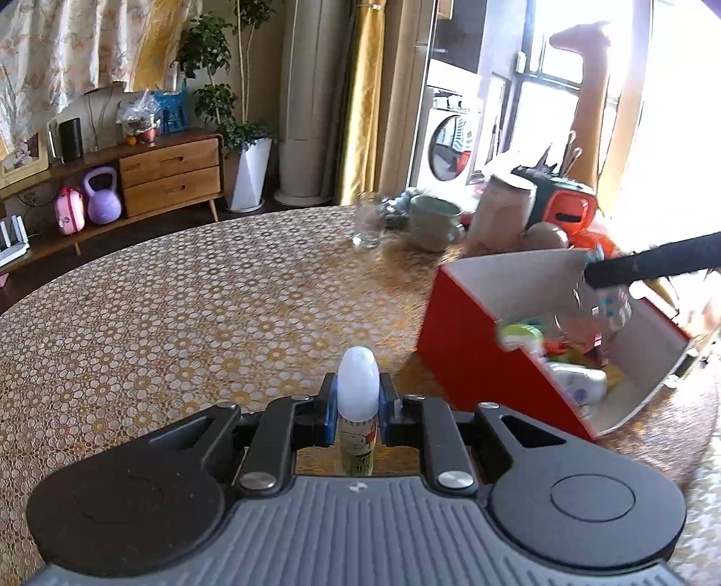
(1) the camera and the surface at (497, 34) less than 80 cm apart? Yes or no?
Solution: no
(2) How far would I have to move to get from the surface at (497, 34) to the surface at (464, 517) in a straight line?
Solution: around 283 cm
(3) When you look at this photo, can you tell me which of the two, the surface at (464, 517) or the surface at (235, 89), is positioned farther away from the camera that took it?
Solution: the surface at (235, 89)
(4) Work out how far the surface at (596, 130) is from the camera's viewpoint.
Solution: around 79 cm
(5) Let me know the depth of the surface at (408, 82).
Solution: around 148 cm
